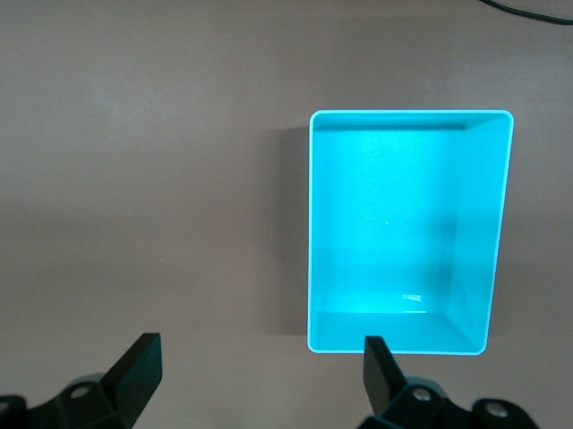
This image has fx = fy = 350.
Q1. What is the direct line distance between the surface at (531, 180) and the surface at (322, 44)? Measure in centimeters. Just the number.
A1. 33.9

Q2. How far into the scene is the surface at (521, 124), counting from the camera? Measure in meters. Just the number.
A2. 0.458

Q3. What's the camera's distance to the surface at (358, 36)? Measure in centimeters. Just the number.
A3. 44.4

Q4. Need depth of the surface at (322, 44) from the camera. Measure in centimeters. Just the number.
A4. 44.7

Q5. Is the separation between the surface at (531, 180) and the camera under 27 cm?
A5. No.

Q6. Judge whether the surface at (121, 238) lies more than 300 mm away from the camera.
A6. Yes.

